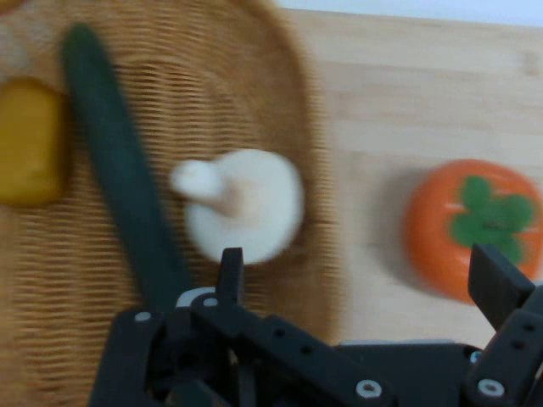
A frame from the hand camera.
depth to the orange persimmon at (466, 225):
288 mm.
farther target (the surface at (515, 22), the surface at (272, 21)):
The surface at (515, 22).
more distant: the surface at (168, 25) or the mushroom at (246, 203):
The surface at (168, 25).
depth reading for the cucumber at (119, 186):
318 mm.
shallower of the surface at (447, 81) and the surface at (311, 189):
The surface at (311, 189).
